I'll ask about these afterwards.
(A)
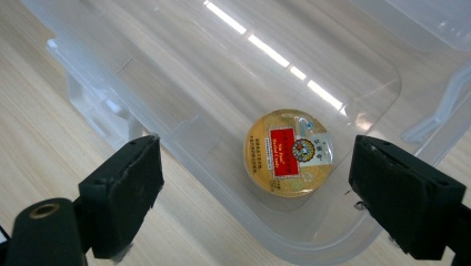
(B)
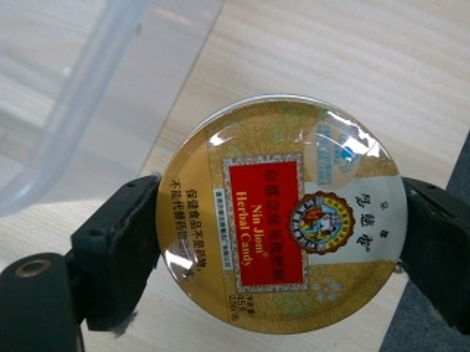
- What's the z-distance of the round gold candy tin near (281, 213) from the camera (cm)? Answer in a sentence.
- In this image, the depth of the round gold candy tin near (281, 213) is roughly 7.6 cm.
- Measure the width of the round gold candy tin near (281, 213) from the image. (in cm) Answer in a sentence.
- Width-wise, the round gold candy tin near (281, 213) comes in at 6.0 cm.
